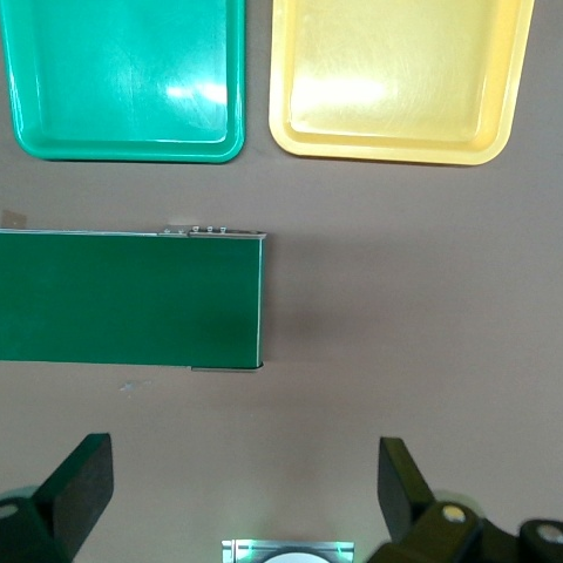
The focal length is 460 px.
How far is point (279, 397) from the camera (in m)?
0.610
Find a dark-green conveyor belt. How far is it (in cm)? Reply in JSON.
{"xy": [77, 293], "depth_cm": 49.5}
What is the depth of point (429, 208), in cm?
54.3
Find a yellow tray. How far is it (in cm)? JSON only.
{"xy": [393, 77], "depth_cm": 50.2}
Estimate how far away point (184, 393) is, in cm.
60.8
